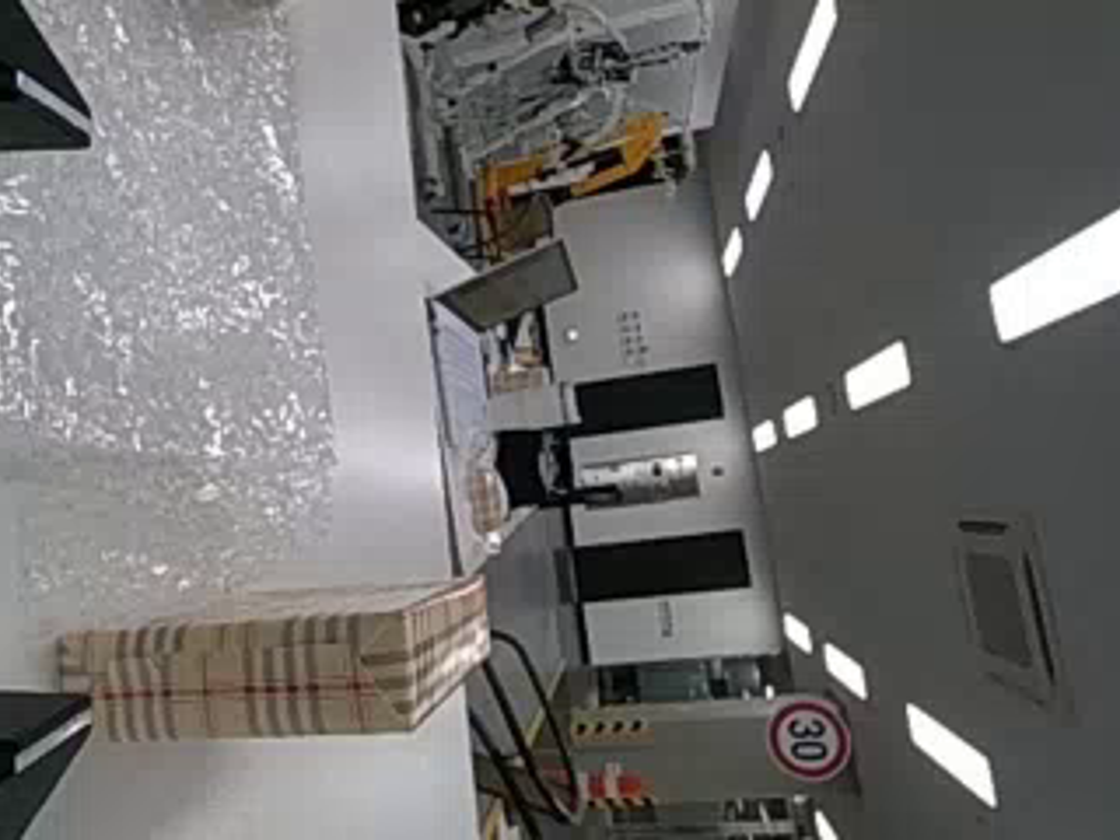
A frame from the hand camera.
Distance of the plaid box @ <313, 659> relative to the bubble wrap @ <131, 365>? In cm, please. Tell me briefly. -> Just about 13.0cm.
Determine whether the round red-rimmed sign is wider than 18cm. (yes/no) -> Yes.
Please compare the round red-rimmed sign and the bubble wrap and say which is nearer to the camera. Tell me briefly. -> The bubble wrap is nearer.
